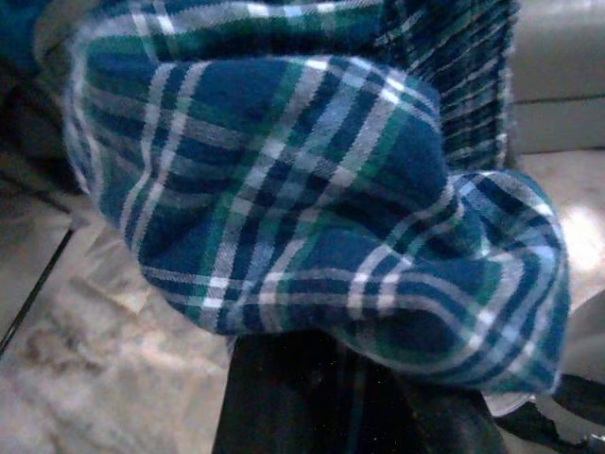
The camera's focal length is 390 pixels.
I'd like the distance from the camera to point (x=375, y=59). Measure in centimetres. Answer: 6.1 centimetres
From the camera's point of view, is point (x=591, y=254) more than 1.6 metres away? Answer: No
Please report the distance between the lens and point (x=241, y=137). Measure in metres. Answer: 0.056 metres
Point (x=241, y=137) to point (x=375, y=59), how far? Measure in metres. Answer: 0.025 metres
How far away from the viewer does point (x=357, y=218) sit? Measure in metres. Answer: 0.060 metres
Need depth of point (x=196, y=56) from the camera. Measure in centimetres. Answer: 5.7 centimetres
